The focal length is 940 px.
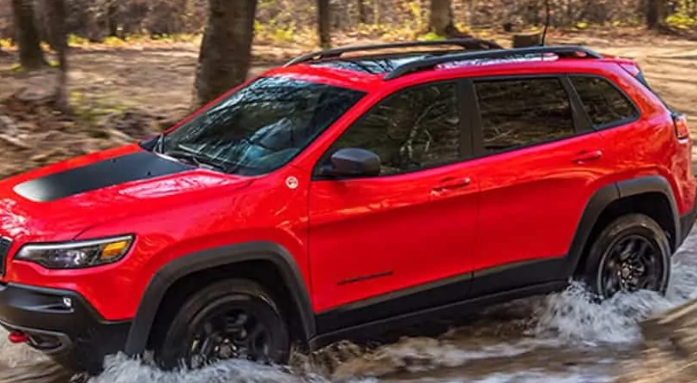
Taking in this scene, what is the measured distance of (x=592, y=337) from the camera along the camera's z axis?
21.2 ft

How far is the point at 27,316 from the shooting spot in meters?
4.66

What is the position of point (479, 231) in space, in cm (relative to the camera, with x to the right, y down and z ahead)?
(82, 25, 585)

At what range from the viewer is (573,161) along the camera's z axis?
6242 mm

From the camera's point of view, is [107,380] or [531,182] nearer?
[107,380]

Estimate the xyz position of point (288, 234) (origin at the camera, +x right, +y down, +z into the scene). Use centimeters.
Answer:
(-33, 23, 512)

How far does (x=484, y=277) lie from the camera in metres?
5.97

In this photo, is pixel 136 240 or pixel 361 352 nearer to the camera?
pixel 136 240

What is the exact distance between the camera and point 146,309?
4.76 m

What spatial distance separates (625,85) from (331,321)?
2.95m

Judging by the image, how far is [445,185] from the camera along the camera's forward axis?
18.6 ft

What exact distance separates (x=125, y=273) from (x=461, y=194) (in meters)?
2.13

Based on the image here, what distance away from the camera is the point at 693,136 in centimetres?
1461

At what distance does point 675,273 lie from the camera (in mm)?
8097

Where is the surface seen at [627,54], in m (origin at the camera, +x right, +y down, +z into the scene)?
(6.97, -3.42, 23.59)

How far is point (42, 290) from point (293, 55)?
17421 mm

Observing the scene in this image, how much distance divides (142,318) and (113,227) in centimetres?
49

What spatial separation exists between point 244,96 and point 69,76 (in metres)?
12.0

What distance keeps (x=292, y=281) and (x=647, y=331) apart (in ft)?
8.99

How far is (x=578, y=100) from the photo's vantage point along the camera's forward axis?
6.51 meters
